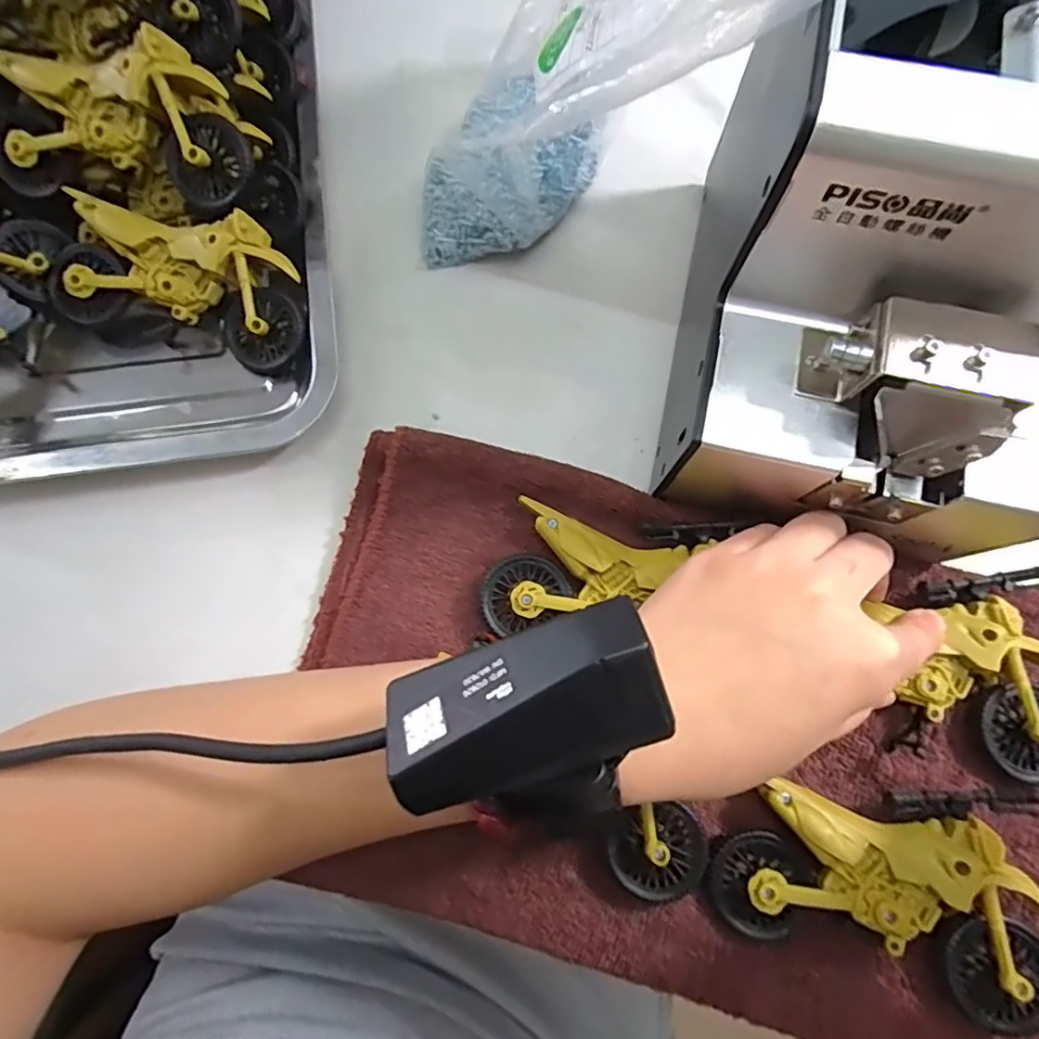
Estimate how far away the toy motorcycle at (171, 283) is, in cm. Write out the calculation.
Endpoints: (65, 191), (301, 283)
Actual size ≈ 11.7 cm
Size in the image = √((301 - 65)² + (283 - 191)²) = 253 px
Focal length ≈ 580 px
Distance = focal length · actual size / size in the image = 580 · 11.7 / 253 = 26.8 cm
